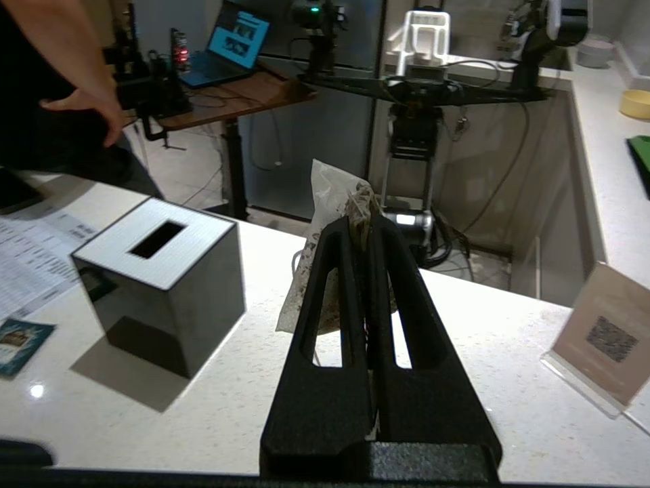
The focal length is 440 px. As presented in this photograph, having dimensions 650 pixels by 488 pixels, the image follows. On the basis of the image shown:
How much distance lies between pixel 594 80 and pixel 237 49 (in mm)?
1239

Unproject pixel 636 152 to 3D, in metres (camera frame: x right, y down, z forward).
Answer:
(0.721, -0.212, 0.991)

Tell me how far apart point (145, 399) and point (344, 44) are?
1.413 m

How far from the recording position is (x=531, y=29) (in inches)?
49.35

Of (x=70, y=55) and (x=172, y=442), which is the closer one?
(x=172, y=442)

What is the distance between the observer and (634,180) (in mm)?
911

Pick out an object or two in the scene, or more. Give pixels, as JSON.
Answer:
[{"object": "tea bag", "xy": [328, 186]}]

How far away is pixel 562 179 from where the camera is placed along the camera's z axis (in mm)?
1243

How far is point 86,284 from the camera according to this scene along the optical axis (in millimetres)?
487

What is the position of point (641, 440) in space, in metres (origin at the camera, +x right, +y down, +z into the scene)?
(0.347, 0.216, 0.466)

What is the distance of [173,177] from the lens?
2.375 meters

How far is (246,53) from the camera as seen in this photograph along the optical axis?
1.520m

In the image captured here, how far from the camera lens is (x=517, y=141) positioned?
5.026ft

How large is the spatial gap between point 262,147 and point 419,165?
0.690m

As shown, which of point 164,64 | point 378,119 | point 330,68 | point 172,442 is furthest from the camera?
point 378,119

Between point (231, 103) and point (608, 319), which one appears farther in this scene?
point (231, 103)

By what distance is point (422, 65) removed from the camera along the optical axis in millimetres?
1266

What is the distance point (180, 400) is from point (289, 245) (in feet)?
0.994
